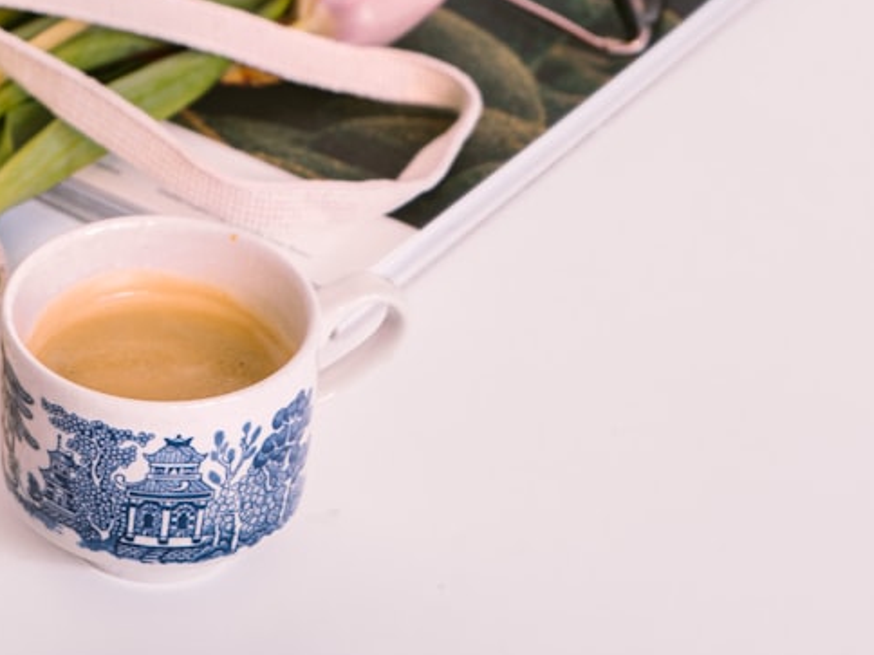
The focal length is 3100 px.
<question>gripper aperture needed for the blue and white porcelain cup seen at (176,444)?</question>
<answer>Maybe 9.3 cm.</answer>
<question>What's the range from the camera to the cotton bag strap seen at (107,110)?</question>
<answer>91.0 cm, roughly.</answer>
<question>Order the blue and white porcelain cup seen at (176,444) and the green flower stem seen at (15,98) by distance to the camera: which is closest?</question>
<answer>Should be the blue and white porcelain cup.</answer>
